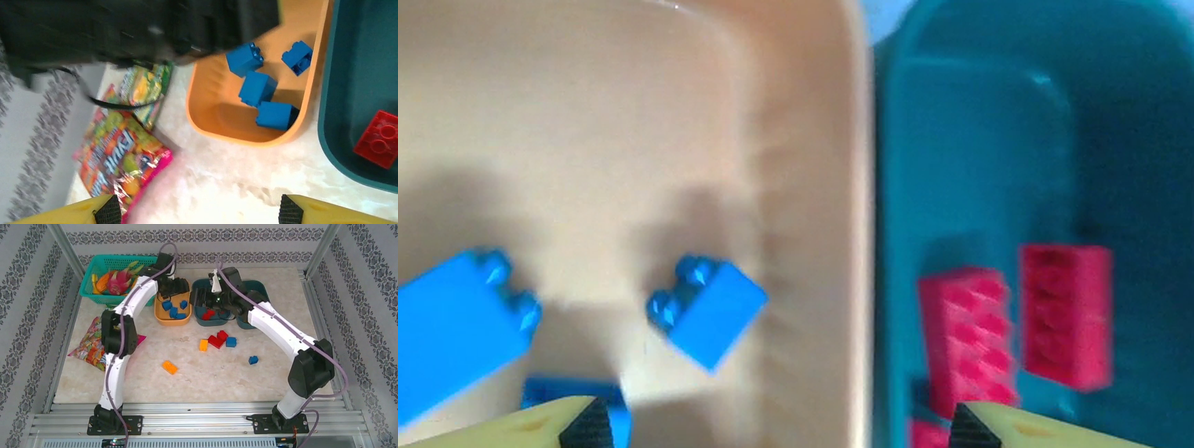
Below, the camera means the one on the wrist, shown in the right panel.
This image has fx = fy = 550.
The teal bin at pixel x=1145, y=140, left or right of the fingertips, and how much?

16.3 centimeters to the right, approximately.

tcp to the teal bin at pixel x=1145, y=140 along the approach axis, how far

That'd be 16.5 centimeters.

